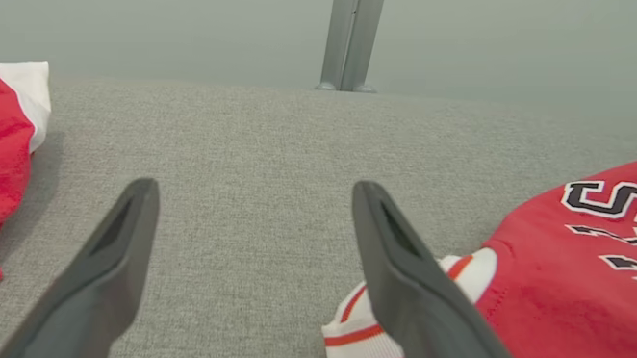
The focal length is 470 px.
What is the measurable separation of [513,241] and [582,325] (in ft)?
0.143

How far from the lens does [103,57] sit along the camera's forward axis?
2.214 feet

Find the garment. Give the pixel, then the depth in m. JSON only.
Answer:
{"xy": [634, 319], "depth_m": 0.176}

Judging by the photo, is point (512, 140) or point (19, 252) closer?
point (19, 252)

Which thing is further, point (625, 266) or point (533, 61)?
point (533, 61)

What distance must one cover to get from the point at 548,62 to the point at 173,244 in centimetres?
74.8

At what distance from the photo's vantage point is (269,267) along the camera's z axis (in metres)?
0.237

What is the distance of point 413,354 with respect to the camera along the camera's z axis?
81 mm

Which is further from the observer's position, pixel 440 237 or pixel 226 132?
pixel 226 132

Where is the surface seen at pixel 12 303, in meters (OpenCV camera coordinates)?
(-0.138, 0.057, 0.193)

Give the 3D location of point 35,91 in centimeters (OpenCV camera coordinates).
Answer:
(-17.1, -5.3, 25.9)

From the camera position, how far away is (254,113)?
14.63 inches

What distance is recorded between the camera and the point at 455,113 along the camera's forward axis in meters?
0.433

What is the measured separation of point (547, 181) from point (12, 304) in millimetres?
331

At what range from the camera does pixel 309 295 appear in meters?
0.227

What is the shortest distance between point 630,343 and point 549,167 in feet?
0.678

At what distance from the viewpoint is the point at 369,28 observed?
729 mm

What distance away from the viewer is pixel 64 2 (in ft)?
2.041
